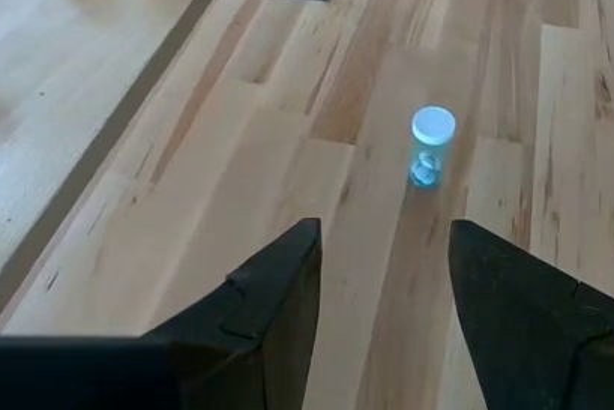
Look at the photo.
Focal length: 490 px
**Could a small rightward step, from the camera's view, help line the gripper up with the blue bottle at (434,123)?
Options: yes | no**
yes

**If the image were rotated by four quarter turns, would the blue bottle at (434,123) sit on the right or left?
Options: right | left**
right

